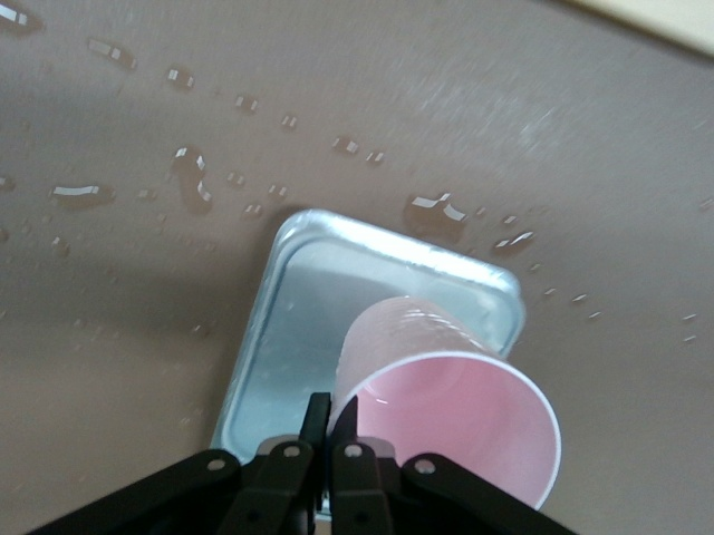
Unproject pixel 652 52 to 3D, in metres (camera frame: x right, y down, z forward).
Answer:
(0.163, -0.123, 0.240)

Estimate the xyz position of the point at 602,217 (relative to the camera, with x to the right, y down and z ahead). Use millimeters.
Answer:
(153, -34, 272)

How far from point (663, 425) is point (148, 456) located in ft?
1.27

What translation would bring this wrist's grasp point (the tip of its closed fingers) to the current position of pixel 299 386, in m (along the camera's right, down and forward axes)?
(-0.023, 0.000, 0.071)

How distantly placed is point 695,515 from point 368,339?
0.42 m

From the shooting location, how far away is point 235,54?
21.1 centimetres

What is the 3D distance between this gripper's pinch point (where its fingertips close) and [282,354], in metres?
0.07

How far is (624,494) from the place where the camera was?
36.8cm

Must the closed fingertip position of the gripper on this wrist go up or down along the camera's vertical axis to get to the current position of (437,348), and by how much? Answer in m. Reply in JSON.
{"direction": "up", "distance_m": 0.039}

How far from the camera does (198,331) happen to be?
257 millimetres

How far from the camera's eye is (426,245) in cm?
24.1

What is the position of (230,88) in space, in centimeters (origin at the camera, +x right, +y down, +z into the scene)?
(-6.5, -9.2, 21.5)

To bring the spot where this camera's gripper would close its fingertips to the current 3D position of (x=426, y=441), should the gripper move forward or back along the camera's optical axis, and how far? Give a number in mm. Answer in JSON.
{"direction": "forward", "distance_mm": 27}

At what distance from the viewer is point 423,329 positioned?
0.520ft

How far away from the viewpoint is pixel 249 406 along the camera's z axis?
0.24 m

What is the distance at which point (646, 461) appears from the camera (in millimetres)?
357

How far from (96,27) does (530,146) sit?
23.0cm

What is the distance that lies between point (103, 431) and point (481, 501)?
262 millimetres

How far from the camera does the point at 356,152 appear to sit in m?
0.24

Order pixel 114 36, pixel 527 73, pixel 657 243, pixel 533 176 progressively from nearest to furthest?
1. pixel 114 36
2. pixel 527 73
3. pixel 533 176
4. pixel 657 243

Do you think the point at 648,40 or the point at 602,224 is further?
the point at 602,224

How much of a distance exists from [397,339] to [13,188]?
0.21m

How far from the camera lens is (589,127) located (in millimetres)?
250

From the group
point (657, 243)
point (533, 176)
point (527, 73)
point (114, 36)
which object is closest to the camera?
point (114, 36)

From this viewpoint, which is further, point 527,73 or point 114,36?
point 527,73

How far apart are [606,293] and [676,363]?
9.6cm

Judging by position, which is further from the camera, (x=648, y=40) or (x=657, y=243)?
(x=657, y=243)
